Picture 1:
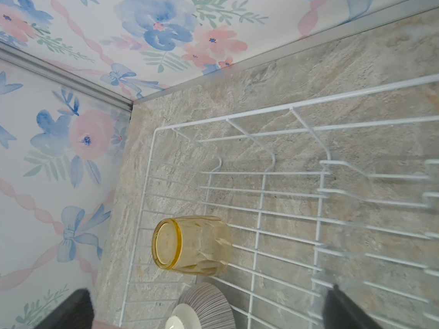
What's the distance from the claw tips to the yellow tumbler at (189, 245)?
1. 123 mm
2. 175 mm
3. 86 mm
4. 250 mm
4. 250 mm
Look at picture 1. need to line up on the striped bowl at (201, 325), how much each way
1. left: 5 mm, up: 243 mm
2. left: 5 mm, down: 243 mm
2. left: 5 mm, down: 243 mm
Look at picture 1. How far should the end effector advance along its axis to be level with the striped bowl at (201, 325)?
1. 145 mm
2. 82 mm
1. 145 mm
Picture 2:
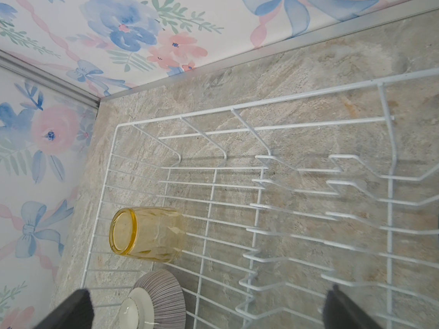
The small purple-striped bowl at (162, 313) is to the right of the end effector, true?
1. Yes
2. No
2. No
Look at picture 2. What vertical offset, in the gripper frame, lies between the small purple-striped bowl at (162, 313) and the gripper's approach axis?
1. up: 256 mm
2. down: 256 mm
2. down: 256 mm
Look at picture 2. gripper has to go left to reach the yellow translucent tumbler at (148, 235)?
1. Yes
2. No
1. Yes
